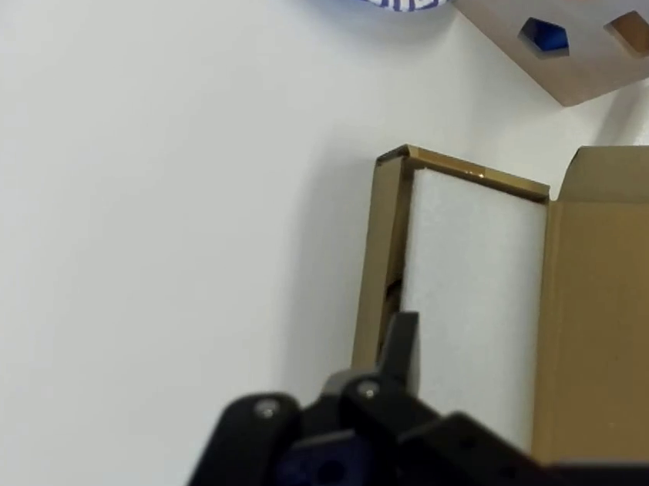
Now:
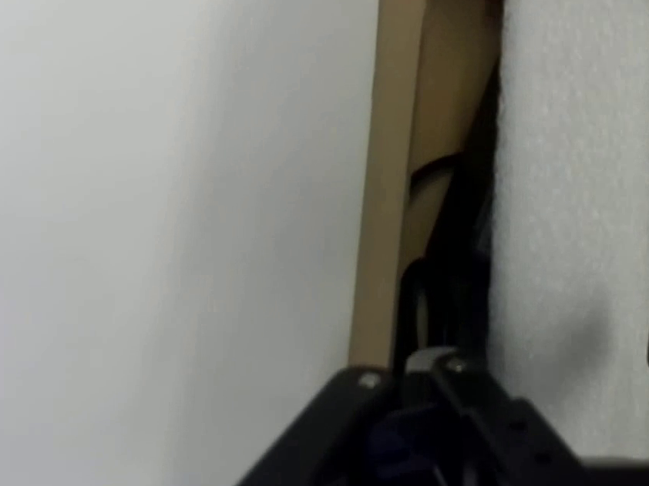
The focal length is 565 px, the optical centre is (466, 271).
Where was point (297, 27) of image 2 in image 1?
[322, 205]
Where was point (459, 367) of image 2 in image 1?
on the gripper
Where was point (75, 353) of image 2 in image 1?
[205, 381]
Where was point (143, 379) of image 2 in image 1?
[236, 396]
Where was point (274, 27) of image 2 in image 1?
[310, 206]
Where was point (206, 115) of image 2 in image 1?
[274, 256]
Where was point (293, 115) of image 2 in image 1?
[318, 253]
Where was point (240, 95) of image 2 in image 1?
[292, 244]
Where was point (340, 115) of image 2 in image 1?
[343, 251]
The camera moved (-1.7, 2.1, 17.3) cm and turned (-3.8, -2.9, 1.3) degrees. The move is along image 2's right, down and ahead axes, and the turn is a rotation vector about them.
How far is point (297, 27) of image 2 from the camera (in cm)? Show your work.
In image 1: (322, 205)
Lens distortion: small
With the camera's turn undone = (322, 205) rotated by (3.8, 2.9, -1.3) degrees = (349, 171)
Parallax in y = 171 − 27 = 144 px
Pixels from centre = 171 − 271 = -100 px
Depth = (focal length × move down − pixels from centre × move ahead) ÷ parallax = (565 × 2.1 − (-100) × 17.3) ÷ 144 = (1186.5 − (-1730)) ÷ 144 = 2916.5 ÷ 144 = 20.3 cm
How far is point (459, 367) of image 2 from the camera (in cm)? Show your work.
In image 1: it moves with the camera, so can't triangulate
Depth by eye ≈ 12.3 cm
